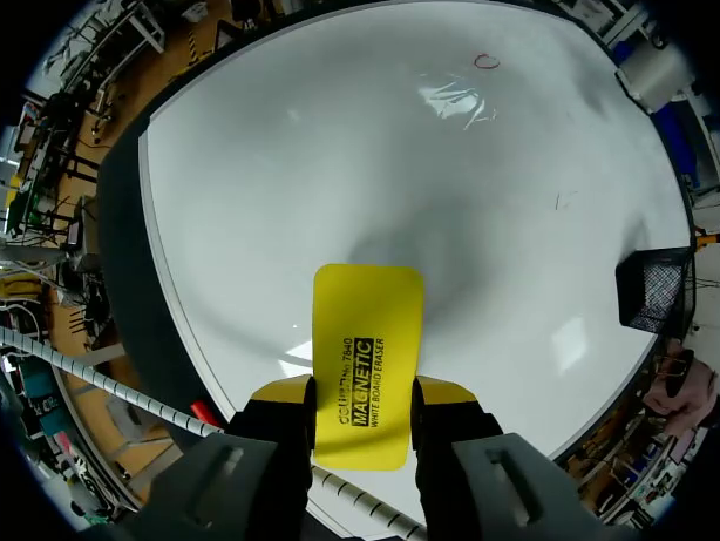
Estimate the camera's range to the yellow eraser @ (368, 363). 9.5 cm
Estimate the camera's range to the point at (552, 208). 15.9 cm
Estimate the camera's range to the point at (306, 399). 8.1 cm
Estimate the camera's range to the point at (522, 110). 16.1 cm
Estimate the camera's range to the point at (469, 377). 16.1 cm
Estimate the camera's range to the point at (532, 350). 15.9 cm
